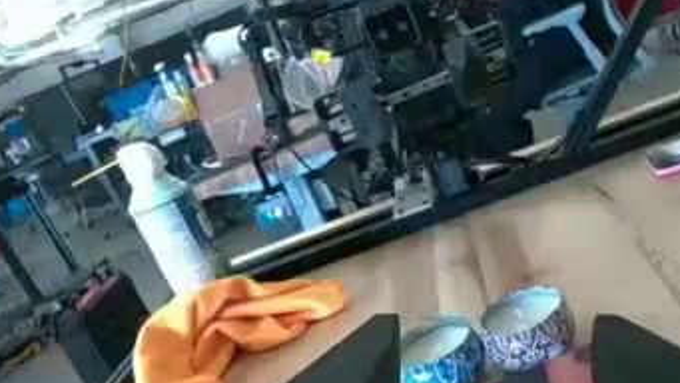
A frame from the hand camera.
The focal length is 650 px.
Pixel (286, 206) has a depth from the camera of 2.39 m.
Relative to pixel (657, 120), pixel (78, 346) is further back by 2.06 m.
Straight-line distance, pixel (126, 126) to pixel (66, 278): 1.05 m.
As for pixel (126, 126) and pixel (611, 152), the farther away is pixel (126, 126).
